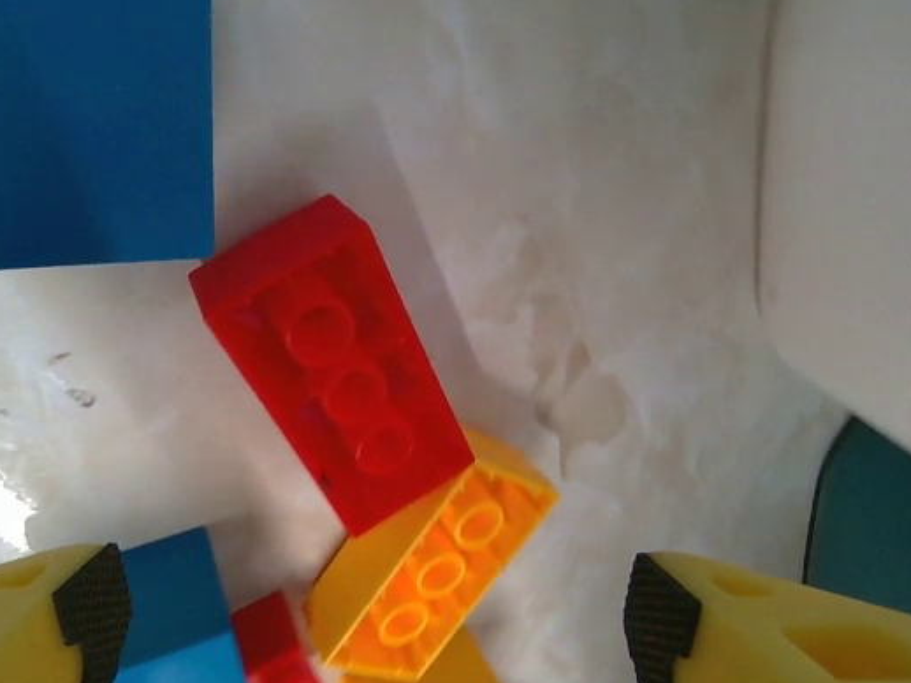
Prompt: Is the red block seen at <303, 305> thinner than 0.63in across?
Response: No

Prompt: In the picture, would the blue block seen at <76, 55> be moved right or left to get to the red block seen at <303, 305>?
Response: Right

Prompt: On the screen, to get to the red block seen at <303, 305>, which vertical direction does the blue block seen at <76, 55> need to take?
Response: Down

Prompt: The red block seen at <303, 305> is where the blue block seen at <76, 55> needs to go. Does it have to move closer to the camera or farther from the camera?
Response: Farther

